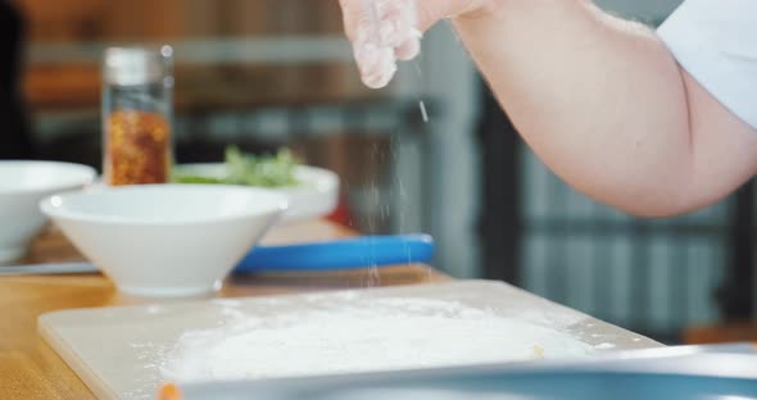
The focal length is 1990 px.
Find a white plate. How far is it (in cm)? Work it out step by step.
Pixel: (299, 196)
Endpoints: (176, 166), (338, 199)
Size in the image = √((338 − 176)² + (199 − 166)²) = 165 px
Actual size ≈ 13.0 cm
Distance = focal length × actual size ÷ size in the image = 1990 × 13.0 ÷ 165 = 156.8 cm
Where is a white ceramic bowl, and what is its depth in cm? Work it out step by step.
Pixel: (167, 233)
Endpoints: (67, 233), (280, 216)
Size in the image = √((280 − 67)² + (233 − 216)²) = 214 px
Actual size ≈ 13.8 cm
Distance = focal length × actual size ÷ size in the image = 1990 × 13.8 ÷ 214 = 128.3 cm
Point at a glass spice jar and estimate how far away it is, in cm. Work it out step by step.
Pixel: (137, 116)
Endpoints: (135, 183), (139, 48)
Size in the image = √((139 − 135)² + (183 − 48)²) = 135 px
Actual size ≈ 10.3 cm
Distance = focal length × actual size ÷ size in the image = 1990 × 10.3 ÷ 135 = 151.8 cm
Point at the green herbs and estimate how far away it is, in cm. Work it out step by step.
Pixel: (248, 171)
Endpoints: (173, 176), (297, 164)
Size in the image = √((297 − 173)² + (176 − 164)²) = 125 px
Actual size ≈ 10.0 cm
Distance = focal length × actual size ÷ size in the image = 1990 × 10.0 ÷ 125 = 159.2 cm
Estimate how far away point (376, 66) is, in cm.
109.5
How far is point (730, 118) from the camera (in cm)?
133.0
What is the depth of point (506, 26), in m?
1.238
